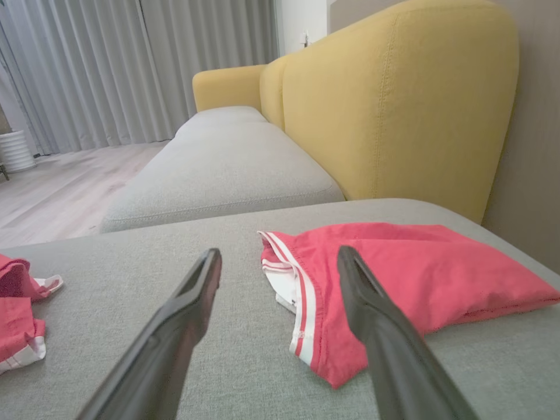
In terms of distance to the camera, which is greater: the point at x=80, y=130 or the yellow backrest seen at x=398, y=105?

point at x=80, y=130

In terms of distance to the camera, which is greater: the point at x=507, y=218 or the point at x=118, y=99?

point at x=118, y=99

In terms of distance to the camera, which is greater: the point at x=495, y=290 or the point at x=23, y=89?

point at x=23, y=89

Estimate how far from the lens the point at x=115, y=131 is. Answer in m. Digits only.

3.44

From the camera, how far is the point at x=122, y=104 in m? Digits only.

3.33

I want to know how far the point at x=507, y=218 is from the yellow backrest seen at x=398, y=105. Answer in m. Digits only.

0.36

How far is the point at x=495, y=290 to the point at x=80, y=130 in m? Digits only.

4.16

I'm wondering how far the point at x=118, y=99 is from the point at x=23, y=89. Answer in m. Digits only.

1.02

